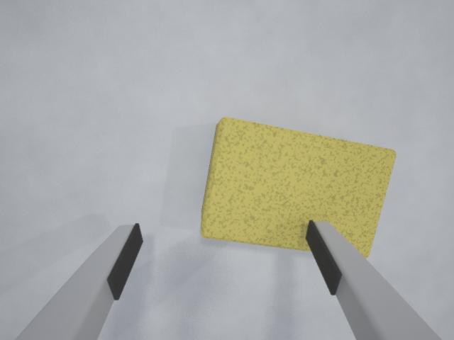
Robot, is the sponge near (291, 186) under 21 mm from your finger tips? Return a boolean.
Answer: False
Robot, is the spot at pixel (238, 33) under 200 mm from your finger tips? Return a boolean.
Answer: True
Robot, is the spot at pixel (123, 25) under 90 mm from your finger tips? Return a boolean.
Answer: False
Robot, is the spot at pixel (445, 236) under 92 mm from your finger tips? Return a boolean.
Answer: False
